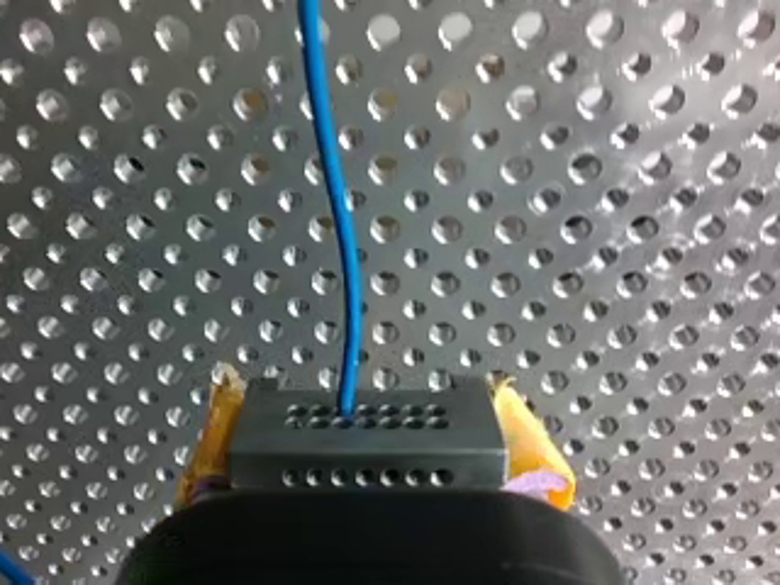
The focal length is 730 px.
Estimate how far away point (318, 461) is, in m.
0.114
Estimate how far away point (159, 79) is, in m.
0.217
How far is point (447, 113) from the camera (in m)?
0.218
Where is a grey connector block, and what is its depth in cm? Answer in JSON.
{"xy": [418, 442], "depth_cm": 11.5}
